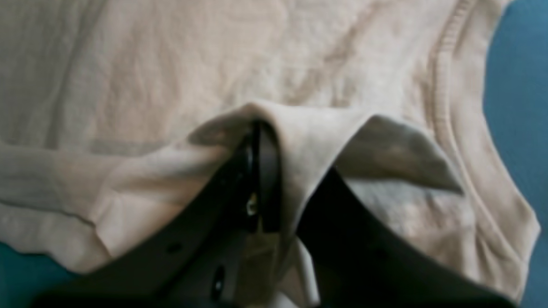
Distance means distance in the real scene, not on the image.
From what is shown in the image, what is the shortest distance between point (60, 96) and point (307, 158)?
0.226 meters

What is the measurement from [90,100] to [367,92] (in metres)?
0.207

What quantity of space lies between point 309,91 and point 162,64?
117mm

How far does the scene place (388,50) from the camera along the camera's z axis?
0.169m

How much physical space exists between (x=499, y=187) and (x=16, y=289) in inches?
12.55

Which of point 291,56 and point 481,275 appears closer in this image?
point 481,275

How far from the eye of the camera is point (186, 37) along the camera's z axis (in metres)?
0.203

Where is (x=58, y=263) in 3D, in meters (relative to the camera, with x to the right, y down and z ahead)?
(-0.135, 0.068, 0.160)

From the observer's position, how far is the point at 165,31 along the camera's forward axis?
0.684ft

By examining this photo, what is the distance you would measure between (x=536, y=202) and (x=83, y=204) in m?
0.268

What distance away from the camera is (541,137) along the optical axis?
0.145 meters

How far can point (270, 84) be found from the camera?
179mm

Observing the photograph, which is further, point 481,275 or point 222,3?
point 222,3

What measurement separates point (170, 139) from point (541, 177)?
9.05 inches

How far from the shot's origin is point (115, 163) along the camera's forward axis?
0.548 ft

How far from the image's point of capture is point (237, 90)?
18.2cm

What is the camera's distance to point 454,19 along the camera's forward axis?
167mm

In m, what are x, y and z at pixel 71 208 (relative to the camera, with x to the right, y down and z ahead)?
(-0.129, 0.035, 0.165)

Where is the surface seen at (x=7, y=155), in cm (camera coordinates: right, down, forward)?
(-18.7, 0.1, 18.1)

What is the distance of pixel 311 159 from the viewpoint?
0.294 feet
